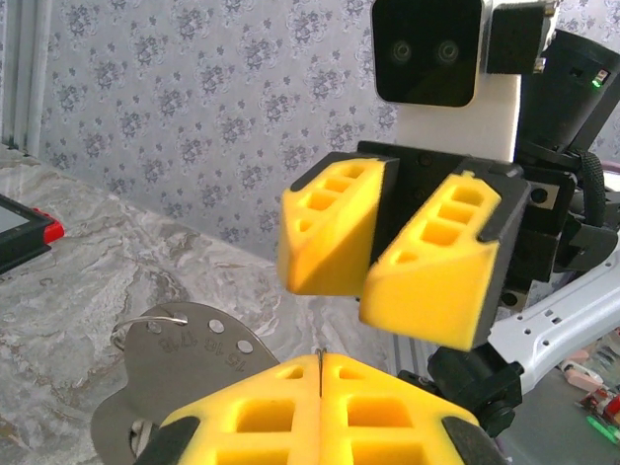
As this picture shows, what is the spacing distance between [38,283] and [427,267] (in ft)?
1.56

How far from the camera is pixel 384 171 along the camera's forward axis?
0.503 ft

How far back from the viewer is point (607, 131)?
59.5cm

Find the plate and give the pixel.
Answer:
(181, 365)

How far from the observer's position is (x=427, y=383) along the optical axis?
49.3 cm

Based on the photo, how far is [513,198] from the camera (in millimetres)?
121

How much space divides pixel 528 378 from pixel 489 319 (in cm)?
31.3

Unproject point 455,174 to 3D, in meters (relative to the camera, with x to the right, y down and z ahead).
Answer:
(0.052, -0.021, 0.139)

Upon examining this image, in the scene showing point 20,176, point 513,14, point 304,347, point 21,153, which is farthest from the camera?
point 21,153

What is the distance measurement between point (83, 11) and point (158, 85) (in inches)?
6.17

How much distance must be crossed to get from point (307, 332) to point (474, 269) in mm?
464

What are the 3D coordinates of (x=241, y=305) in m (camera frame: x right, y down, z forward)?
(-0.095, 0.101, 0.537)

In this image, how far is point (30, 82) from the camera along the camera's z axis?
0.66m

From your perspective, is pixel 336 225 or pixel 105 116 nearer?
pixel 336 225

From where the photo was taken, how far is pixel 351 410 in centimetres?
7.1

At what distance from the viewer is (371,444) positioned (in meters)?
0.06

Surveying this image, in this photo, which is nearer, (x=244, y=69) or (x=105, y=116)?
(x=244, y=69)

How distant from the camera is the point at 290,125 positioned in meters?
0.65
